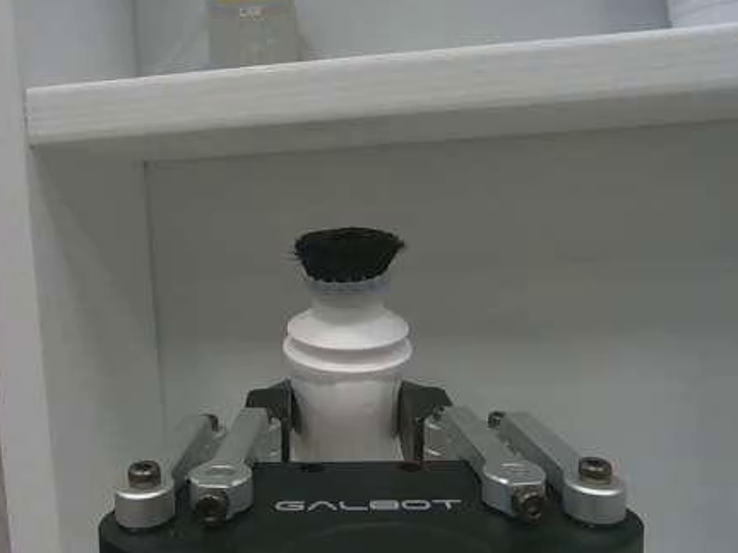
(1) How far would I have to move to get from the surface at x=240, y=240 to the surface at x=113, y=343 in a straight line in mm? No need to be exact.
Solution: Approx. 68 millimetres
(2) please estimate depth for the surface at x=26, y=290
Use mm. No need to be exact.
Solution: Approx. 191 millimetres
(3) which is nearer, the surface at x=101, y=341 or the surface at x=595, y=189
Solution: The surface at x=101, y=341
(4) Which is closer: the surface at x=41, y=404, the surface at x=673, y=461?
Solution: The surface at x=41, y=404
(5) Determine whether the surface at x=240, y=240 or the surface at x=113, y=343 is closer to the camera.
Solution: The surface at x=113, y=343
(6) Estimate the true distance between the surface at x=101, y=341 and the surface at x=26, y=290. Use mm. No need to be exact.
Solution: Approx. 44 millimetres
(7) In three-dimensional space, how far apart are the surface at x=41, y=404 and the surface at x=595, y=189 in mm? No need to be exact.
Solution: Approx. 212 millimetres
